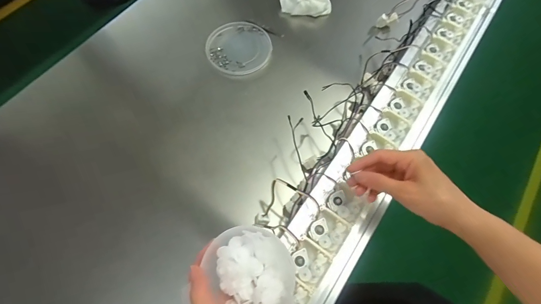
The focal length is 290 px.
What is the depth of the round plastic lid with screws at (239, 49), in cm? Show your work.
Edge pixels: (205, 49), (272, 49)
Physical size: about 17.2 cm
Size in pixels = 272 - 205 = 67 px
Depth = focal length * physical size / size in pixels = 290 * 17.2 / 67 = 74.4 cm
